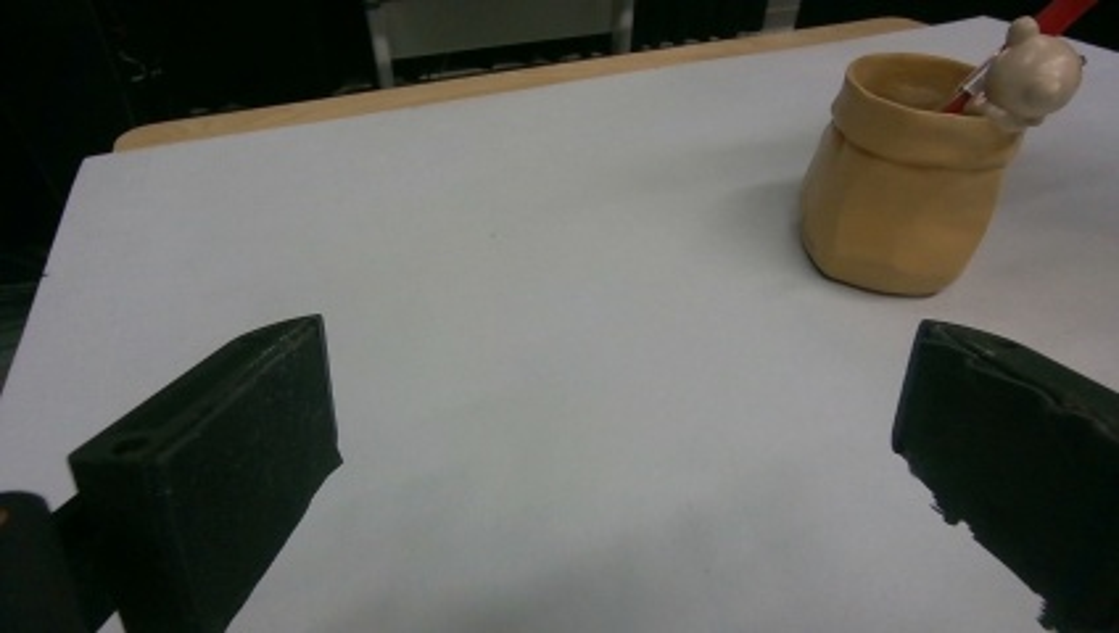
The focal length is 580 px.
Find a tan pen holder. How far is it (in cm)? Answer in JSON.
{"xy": [903, 178], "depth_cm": 22.0}
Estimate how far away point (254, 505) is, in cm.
7.0
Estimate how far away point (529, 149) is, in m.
0.357
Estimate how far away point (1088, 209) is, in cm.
30.9
